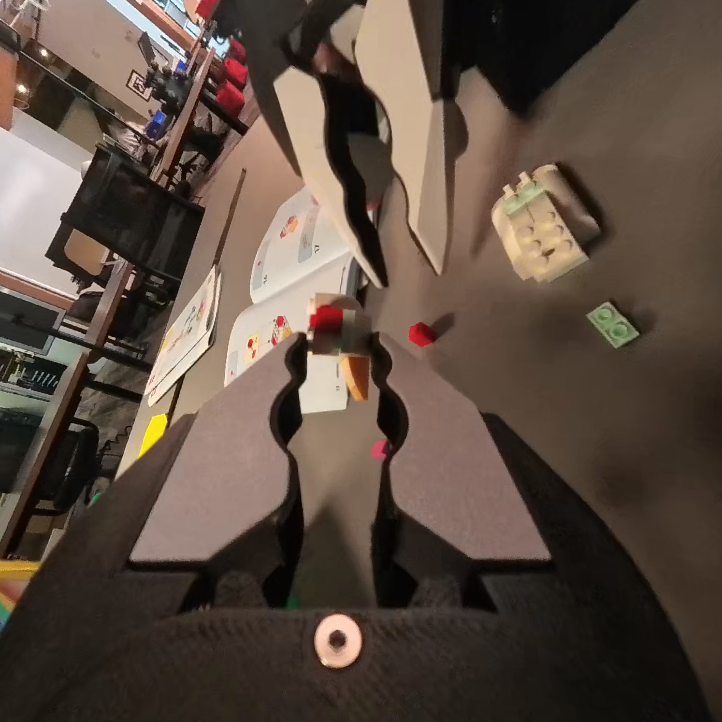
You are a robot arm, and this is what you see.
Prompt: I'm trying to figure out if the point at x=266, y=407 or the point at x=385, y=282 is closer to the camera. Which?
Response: the point at x=266, y=407

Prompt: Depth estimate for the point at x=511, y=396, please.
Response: ~16.0 centimeters

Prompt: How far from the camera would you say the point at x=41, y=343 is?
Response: ~173.8 centimeters

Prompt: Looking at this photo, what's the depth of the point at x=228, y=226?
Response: ~58.3 centimeters

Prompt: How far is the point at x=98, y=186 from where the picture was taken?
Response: ~176.2 centimeters

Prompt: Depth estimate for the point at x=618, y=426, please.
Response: ~13.1 centimeters

